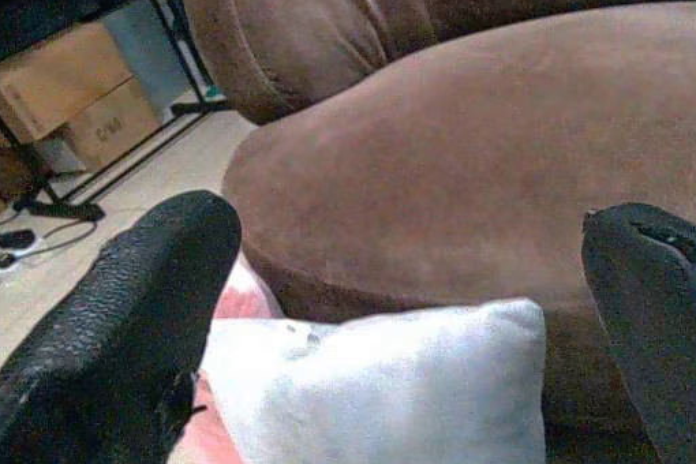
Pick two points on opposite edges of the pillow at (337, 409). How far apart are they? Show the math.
Real span: about 22.4 cm
Opposite edges: (221, 413), (539, 403)
Apparent span = sqrt((539 - 221)^2 + (413 - 403)^2) = 318 px
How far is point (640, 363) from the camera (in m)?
0.083
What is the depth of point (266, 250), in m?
0.535
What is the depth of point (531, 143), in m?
0.452
